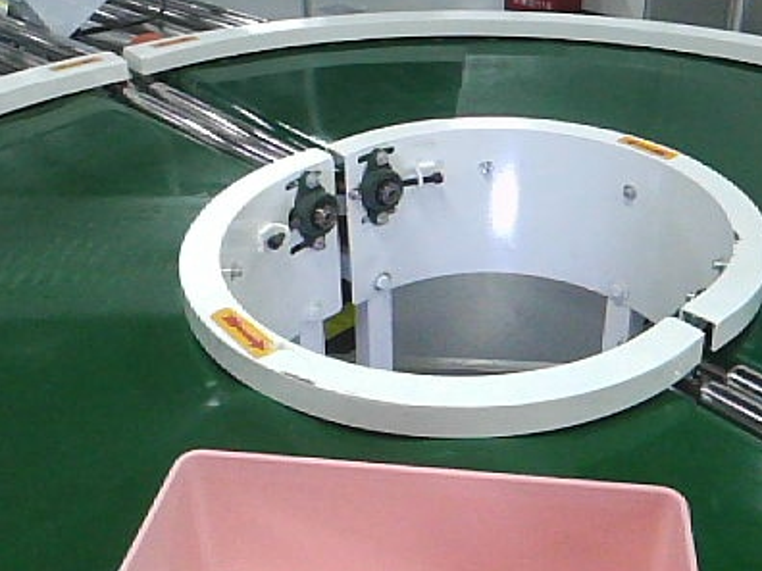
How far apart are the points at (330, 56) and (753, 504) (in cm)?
122.8
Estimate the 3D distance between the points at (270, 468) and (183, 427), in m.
0.215
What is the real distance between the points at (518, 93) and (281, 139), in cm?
38.8
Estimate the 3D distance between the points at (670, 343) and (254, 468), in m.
0.392
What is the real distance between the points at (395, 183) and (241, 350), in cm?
46.9
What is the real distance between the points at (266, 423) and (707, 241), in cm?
57.4
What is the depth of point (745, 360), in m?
0.898
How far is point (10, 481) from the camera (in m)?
0.743
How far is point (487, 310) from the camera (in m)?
2.405
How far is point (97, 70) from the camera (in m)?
1.512
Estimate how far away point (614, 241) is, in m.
1.278
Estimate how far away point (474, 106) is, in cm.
147.0
